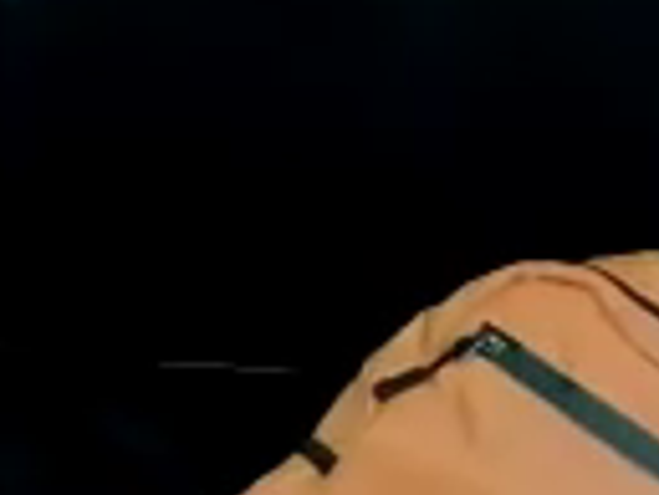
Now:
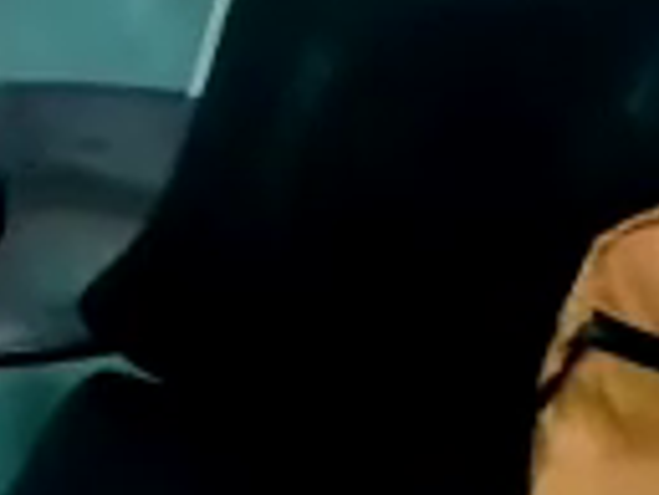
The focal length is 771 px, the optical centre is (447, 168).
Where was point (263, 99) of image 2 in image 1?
out of view
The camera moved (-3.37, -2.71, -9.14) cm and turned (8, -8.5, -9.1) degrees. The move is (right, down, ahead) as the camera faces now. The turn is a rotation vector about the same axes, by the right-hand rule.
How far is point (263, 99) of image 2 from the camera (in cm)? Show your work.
Match in image 1: out of view, so can't triangulate
Depth by eye: about 37.9 cm
